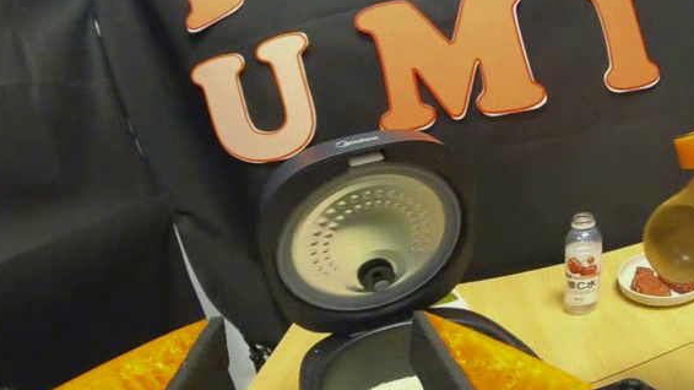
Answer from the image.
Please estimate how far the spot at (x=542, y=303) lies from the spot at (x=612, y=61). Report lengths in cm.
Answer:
Estimated: 58.2 cm.
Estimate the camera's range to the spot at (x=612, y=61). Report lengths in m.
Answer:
It's 0.659 m away.
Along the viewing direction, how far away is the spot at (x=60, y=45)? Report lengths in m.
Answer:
0.756 m from the camera.
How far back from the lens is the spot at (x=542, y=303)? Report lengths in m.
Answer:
Around 0.664 m.
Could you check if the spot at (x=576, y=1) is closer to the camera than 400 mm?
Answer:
no
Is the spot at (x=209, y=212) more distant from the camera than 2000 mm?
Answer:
no
